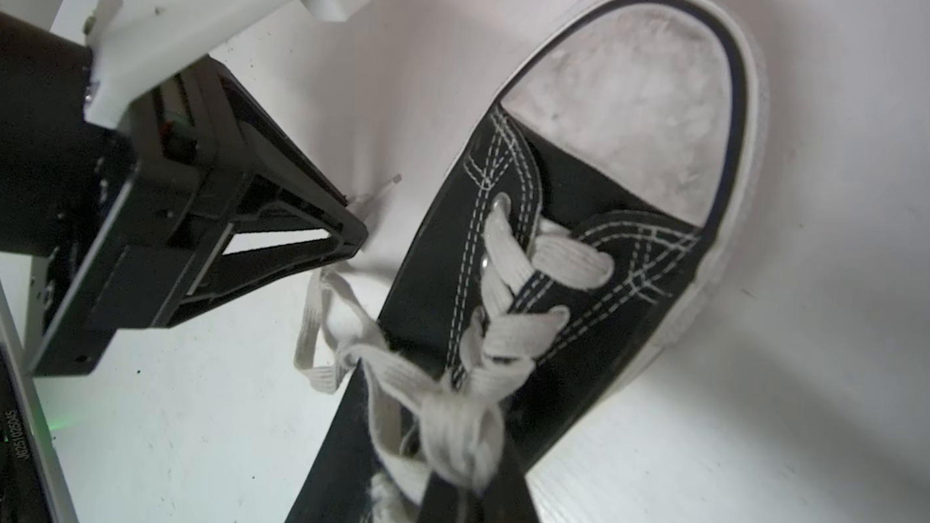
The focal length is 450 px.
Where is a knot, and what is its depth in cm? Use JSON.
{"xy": [460, 422], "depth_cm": 8.1}
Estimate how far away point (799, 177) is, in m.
0.126
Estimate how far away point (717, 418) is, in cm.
13.0
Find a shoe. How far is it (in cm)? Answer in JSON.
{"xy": [566, 259], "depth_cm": 11.3}
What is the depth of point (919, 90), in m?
0.117
